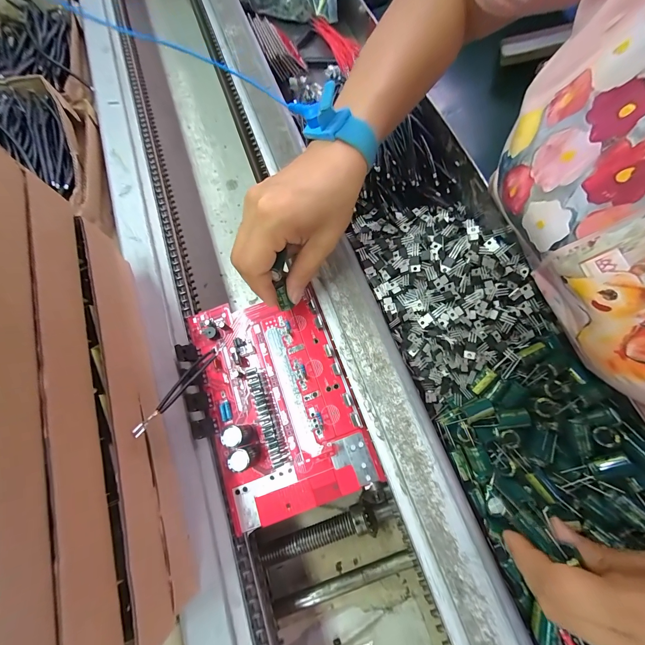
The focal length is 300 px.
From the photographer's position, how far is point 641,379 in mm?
174

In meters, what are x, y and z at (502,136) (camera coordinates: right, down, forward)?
(0.790, -0.816, 1.322)

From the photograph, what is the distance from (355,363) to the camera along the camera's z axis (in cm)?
26.7

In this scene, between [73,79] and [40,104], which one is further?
[73,79]

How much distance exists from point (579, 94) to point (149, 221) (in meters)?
0.377

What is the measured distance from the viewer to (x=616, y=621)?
149 mm

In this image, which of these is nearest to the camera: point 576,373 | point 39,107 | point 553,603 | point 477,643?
point 553,603

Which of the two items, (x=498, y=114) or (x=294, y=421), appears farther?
(x=498, y=114)

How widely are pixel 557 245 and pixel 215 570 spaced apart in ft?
1.110

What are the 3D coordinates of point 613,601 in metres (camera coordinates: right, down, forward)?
(0.147, 0.141, 0.150)

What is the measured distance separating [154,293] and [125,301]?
2.7cm

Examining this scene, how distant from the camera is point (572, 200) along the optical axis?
0.182 m

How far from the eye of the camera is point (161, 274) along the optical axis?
0.316m

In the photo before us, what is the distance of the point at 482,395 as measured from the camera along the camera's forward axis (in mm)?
281

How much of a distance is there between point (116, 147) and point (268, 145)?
0.194 meters

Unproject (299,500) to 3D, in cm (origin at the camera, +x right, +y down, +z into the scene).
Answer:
(-1.9, 14.6, 24.5)

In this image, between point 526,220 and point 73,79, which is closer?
point 526,220

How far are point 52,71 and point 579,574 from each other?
0.753 metres

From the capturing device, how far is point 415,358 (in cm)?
29.2

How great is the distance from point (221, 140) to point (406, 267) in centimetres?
41.7

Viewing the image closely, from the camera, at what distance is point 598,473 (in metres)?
0.233

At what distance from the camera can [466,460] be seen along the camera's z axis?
25.3 centimetres

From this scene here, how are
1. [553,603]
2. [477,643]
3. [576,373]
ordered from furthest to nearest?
1. [576,373]
2. [477,643]
3. [553,603]
